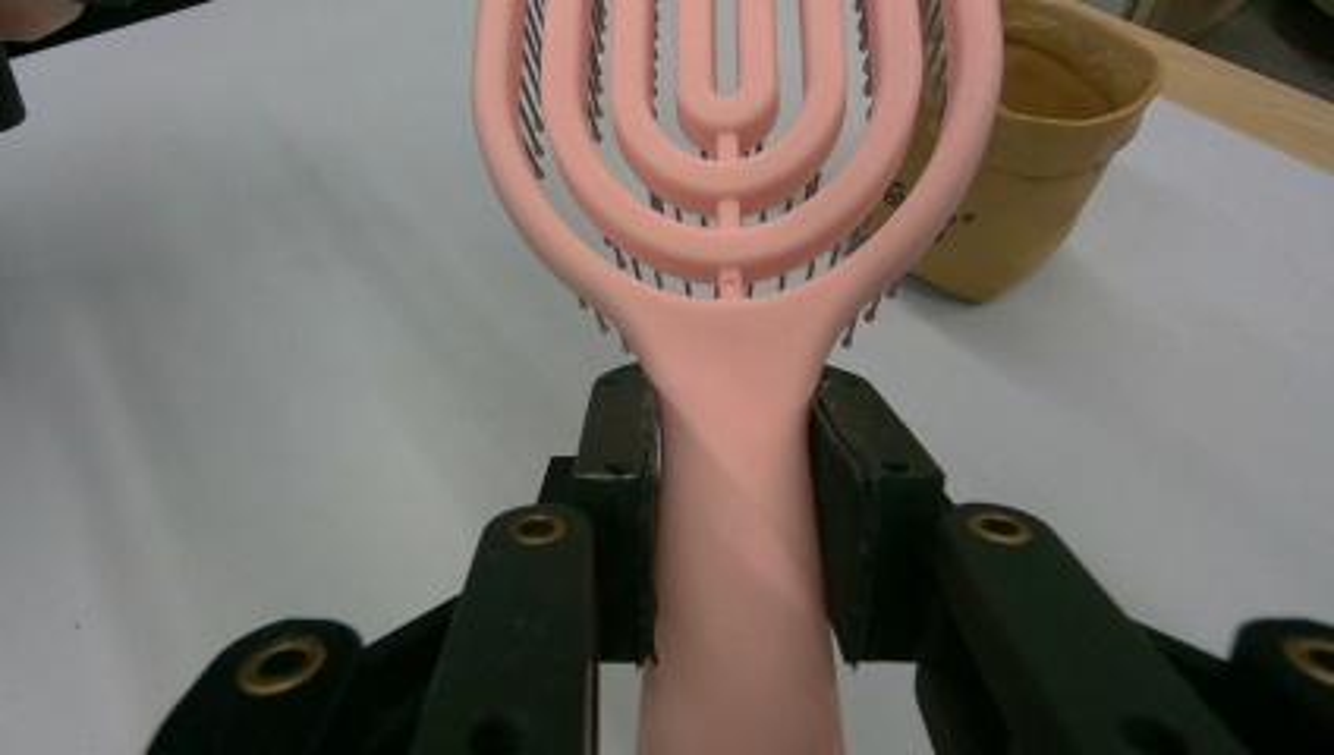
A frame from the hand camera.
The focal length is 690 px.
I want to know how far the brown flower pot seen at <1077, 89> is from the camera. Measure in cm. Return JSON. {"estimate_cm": 23.1}
